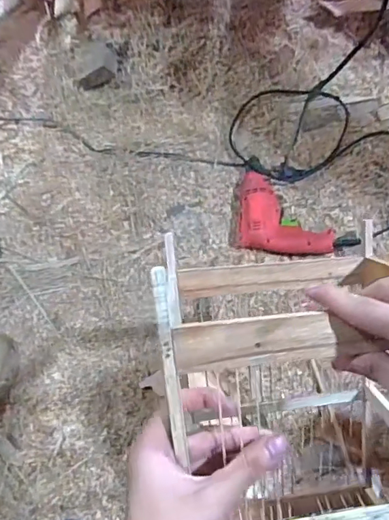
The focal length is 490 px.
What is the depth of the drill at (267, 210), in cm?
92.8
